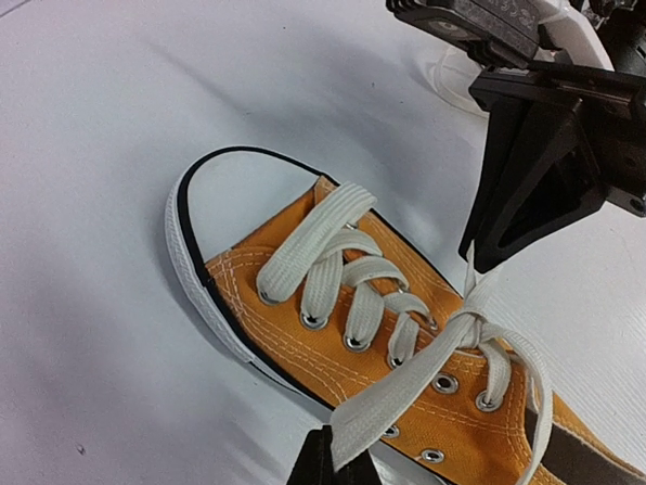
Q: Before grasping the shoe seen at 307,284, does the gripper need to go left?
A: yep
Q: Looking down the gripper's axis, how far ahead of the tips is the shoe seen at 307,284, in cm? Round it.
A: 4 cm
